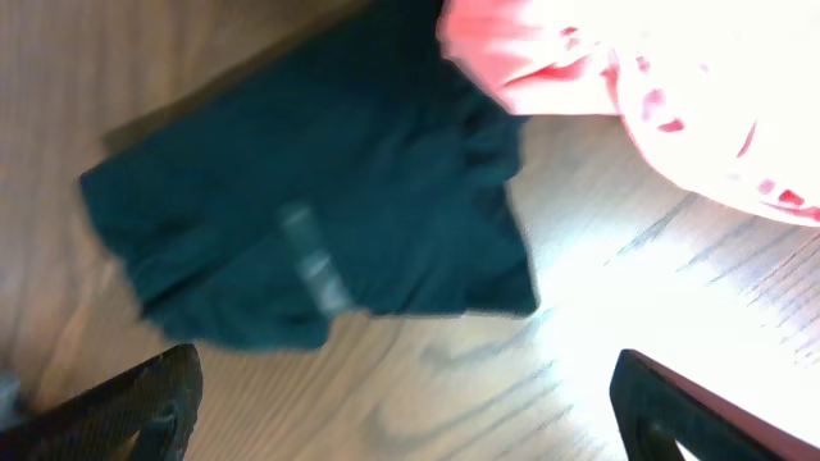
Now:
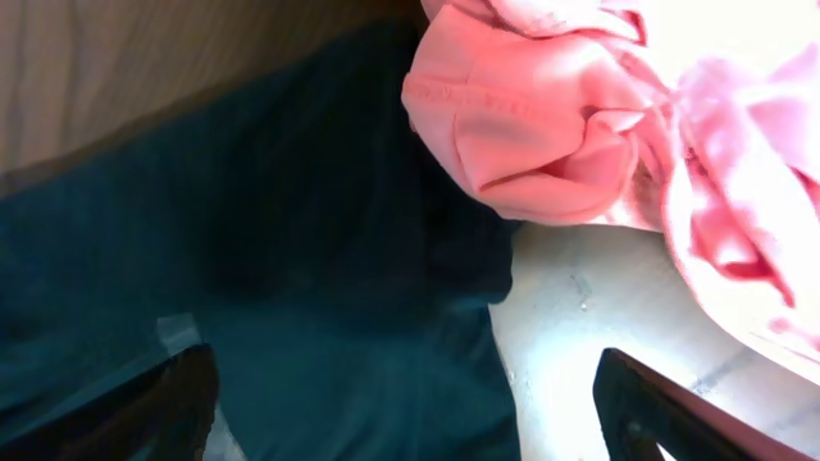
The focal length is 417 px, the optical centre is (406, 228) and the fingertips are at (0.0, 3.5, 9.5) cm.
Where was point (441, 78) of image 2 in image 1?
[473, 18]
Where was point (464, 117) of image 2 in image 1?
[493, 41]
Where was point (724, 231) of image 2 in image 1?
[656, 105]
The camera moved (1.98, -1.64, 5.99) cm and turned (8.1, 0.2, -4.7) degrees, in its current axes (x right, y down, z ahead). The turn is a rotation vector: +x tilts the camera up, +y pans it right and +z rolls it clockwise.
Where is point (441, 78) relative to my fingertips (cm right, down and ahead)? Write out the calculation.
Same point in image 1: (473, 18)
Lens distortion: small
Without the rotation = (473, 18) rotated by (-8.1, -0.2, 4.7) degrees = (481, 93)
Shift in x = 481 - 441 = 40 px
Pixels from centre = 481 - 406 = 75 px
Depth = (focal length * move right - pixels from centre * move ahead) / shift = (417 * 1.98 - 75 * 5.99) / 40 = (825.66 - 449.25) / 40 = 376.41 / 40 = 9.4 cm
Right of the camera = (x - centre x) * depth / focal length = (441 - 406) * 9.4 / 417 = 0.8 cm
Down from the camera = (y - centre y) * depth / focal length = (78 - 228) * 9.4 / 417 = -3.4 cm
Offset = (right, down, depth) - fingertips = (0.8, -3.4, 9.4) - (0.0, 3.5, 9.5) = (0.8, -6.9, -0.1) cm
Between the fingers? no
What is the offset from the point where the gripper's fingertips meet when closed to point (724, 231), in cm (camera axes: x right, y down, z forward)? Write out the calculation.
Same point in image 1: (656, 105)
Lens distortion: small
Without the rotation = (656, 105) rotated by (-8.1, -0.2, 4.7) degrees = (654, 187)
Shift in x = 654 - 724 = -70 px
Pixels from centre = 654 - 406 = 248 px
Depth = (focal length * move right - pixels from centre * move ahead) / shift = (417 * 1.98 - 248 * 5.99) / (-70) = (825.66 - 1485.52) / (-70) = -659.86 / (-70) = 9.4 cm
Right of the camera = (x - centre x) * depth / focal length = (724 - 406) * 9.4 / 417 = 7.2 cm
Down from the camera = (y - centre y) * depth / focal length = (231 - 228) * 9.4 / 417 = 0.1 cm
Offset = (right, down, depth) - fingertips = (7.2, 0.1, 9.4) - (0.0, 3.5, 9.5) = (7.2, -3.4, -0.1) cm
Between the fingers? no
